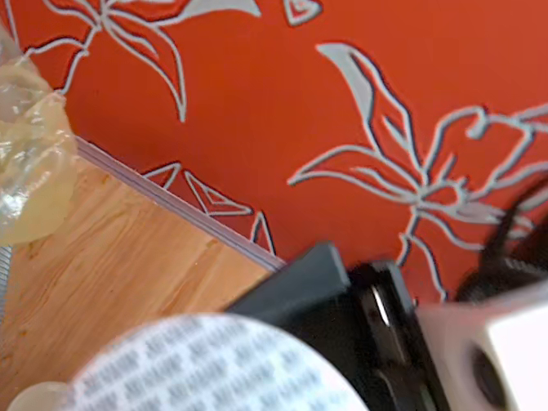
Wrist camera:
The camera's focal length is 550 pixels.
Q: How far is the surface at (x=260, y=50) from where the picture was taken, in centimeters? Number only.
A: 68.9
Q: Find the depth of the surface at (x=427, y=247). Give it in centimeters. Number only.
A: 75.8
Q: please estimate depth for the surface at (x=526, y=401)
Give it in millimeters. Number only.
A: 164
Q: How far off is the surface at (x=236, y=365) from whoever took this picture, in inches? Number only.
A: 4.8
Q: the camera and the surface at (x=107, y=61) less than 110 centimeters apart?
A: yes
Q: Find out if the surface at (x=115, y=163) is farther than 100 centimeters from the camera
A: no
